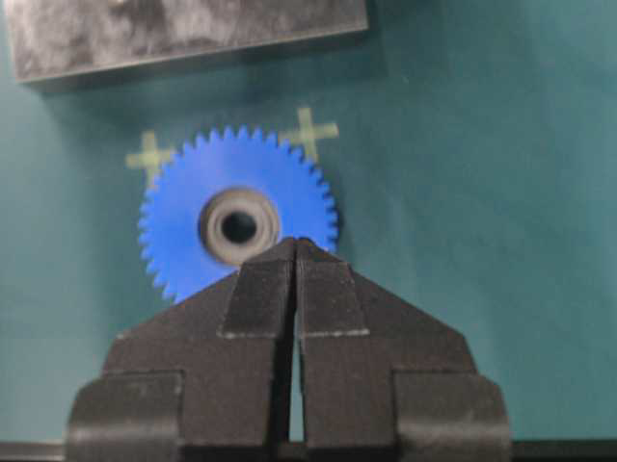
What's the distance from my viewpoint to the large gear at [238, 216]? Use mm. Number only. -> 273
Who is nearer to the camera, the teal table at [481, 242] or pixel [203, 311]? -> pixel [203, 311]
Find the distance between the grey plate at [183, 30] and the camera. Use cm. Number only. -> 26.0
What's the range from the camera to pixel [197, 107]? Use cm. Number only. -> 28.3
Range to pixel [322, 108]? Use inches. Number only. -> 11.2
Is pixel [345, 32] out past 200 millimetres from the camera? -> Yes
